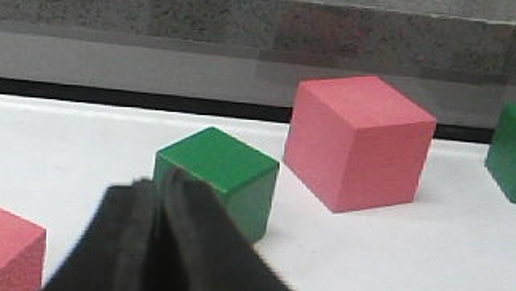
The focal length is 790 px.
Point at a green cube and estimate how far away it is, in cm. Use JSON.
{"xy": [216, 159], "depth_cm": 41.8}
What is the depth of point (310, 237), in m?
0.447
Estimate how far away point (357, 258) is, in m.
0.436
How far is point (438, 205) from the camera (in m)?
0.491
